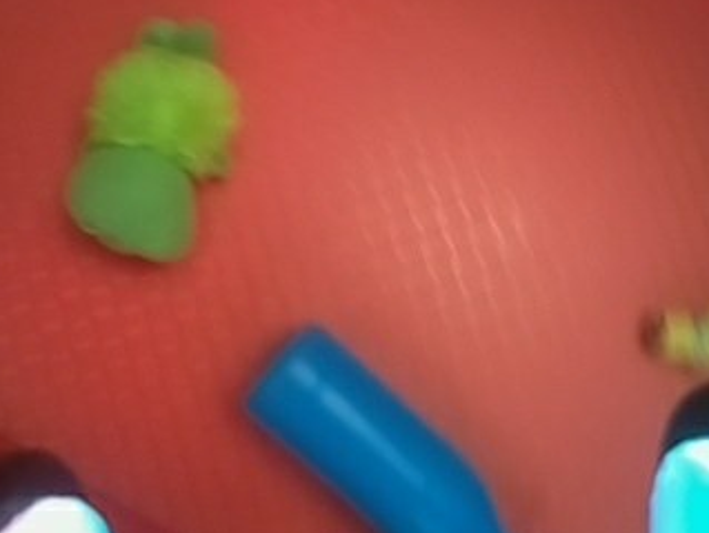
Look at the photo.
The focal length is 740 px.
Depth of the bottle seen at x=394, y=469 from the viewer?
[A] 11.1 cm [B] 66.5 cm [C] 20.2 cm [D] 36.6 cm
Answer: [C]
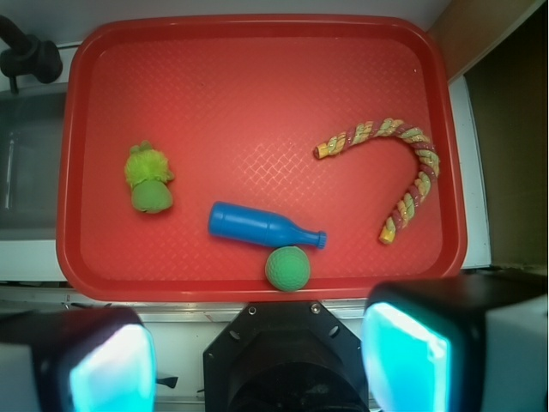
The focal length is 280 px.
Depth of point x=513, y=213 from the viewer?
[A] 11.2 cm [B] 25.3 cm [C] 38.1 cm [D] 16.8 cm
Answer: [B]
